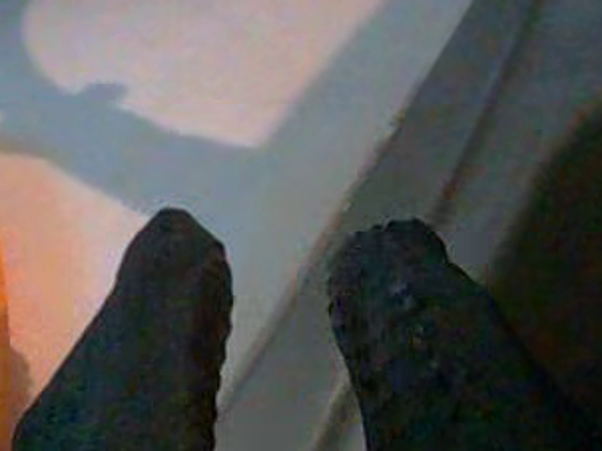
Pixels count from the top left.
Do you think the point at x=274, y=238 or the point at x=190, y=324 is closer to the camera?
point at x=190, y=324
Quick sanity check: the point at x=409, y=214 more than 84 mm out from the camera? (yes/no)
Yes.
From where this photo was taken, how far away is the point at x=218, y=118? Report lengths in millimetres. Digits only.
223
Can you tell how far the point at x=559, y=188 is from the camera? Report lengths in millimetres. Digits only.
185
